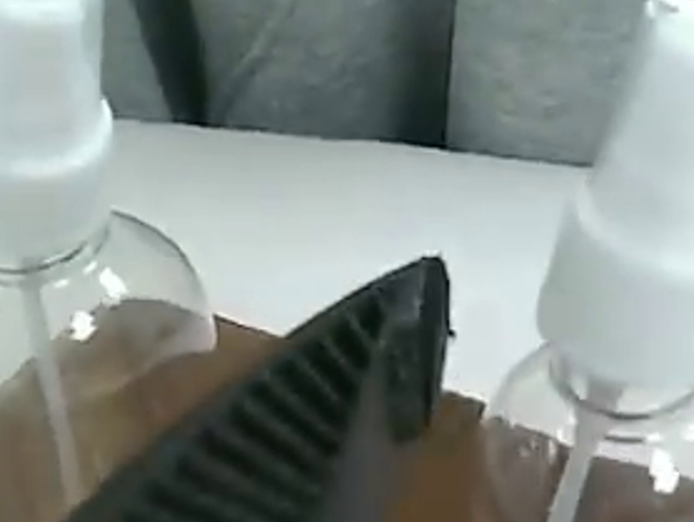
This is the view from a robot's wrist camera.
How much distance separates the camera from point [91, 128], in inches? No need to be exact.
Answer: About 7 in.
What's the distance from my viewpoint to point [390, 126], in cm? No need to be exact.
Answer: 45 cm from the camera.
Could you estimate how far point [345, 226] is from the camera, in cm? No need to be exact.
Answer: 39 cm from the camera.
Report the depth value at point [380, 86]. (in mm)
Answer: 439 mm from the camera.
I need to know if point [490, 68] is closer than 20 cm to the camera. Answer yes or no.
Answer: no
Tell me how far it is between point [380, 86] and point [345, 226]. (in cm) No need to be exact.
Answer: My estimate is 8 cm.
